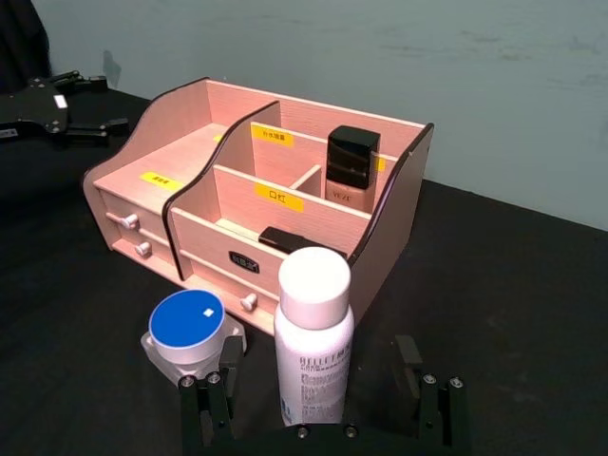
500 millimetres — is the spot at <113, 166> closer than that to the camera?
Yes
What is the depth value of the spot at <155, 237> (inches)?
Approximately 14 inches
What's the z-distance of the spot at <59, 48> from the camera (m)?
Approximately 0.89 metres
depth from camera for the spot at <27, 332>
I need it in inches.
Approximately 13 inches
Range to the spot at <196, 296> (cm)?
Approximately 28 centimetres
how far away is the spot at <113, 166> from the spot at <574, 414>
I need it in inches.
Approximately 18 inches
